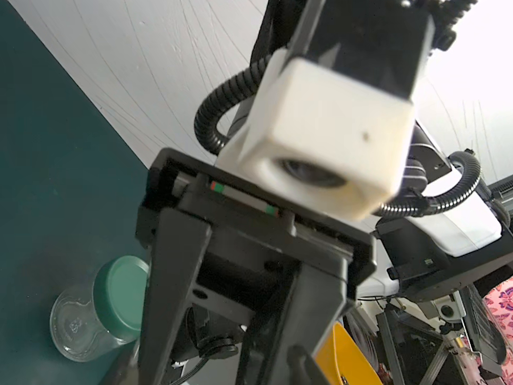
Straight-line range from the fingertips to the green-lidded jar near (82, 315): 40 centimetres.
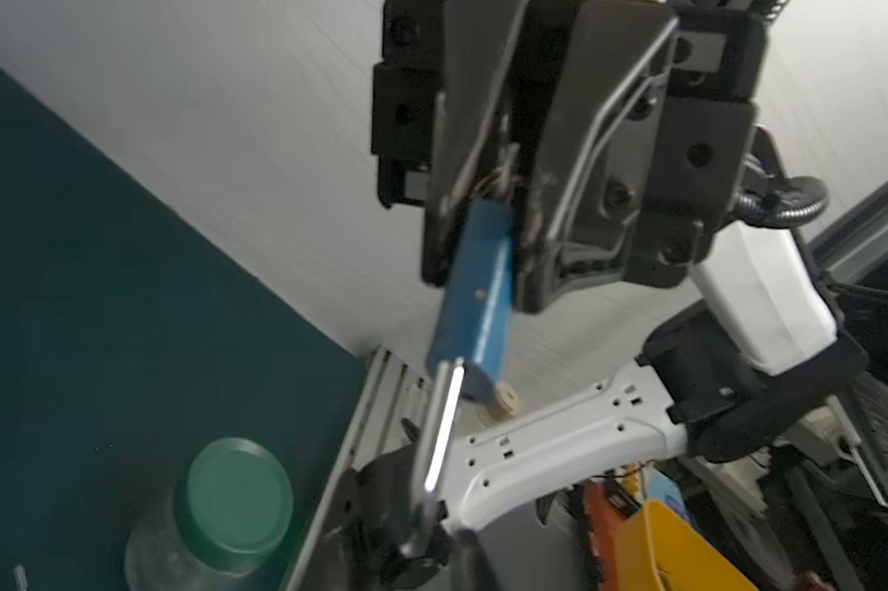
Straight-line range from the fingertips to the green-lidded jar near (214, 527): 32 centimetres.
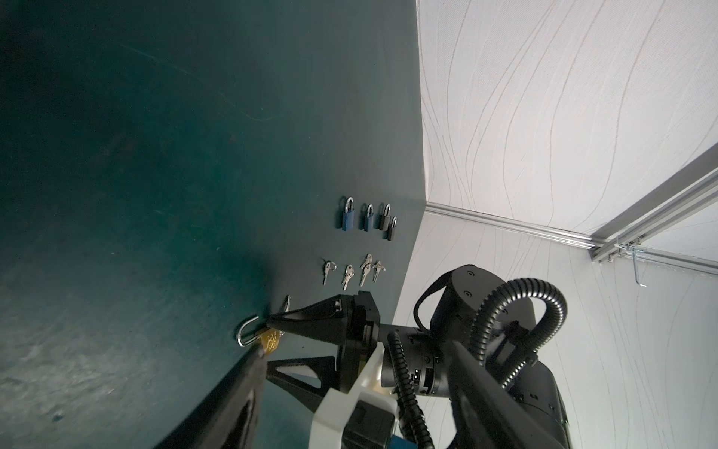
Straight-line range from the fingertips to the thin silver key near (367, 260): 39 centimetres.
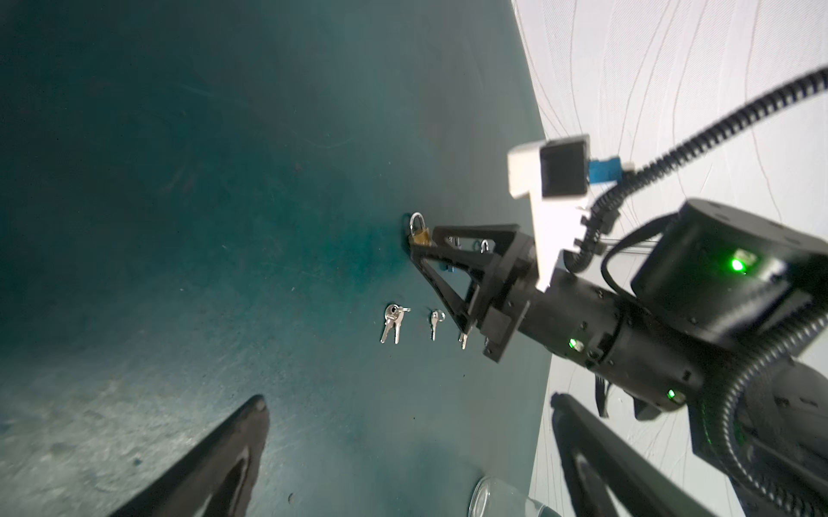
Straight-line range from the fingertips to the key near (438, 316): 23 centimetres.
